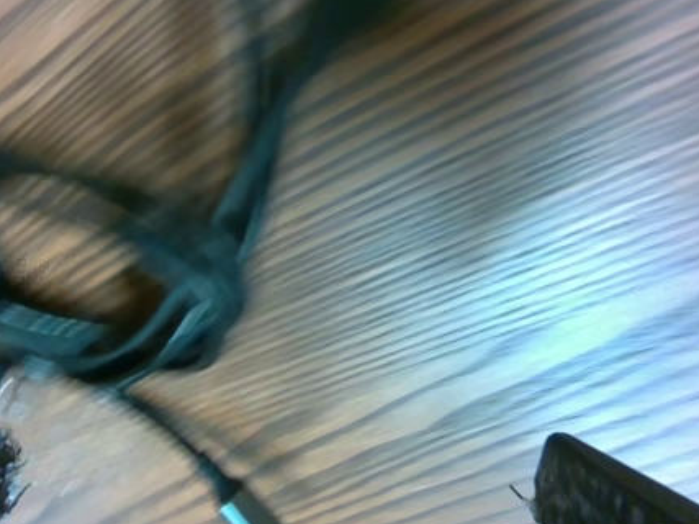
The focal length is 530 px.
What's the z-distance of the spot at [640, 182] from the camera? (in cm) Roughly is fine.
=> 11 centimetres
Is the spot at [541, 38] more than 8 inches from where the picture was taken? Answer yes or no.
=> No
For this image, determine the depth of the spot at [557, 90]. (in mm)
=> 106 millimetres
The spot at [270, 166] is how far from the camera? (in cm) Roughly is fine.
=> 12 centimetres
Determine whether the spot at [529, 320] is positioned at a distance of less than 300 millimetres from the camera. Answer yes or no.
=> Yes
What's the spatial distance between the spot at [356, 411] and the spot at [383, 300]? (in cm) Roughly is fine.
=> 4 centimetres
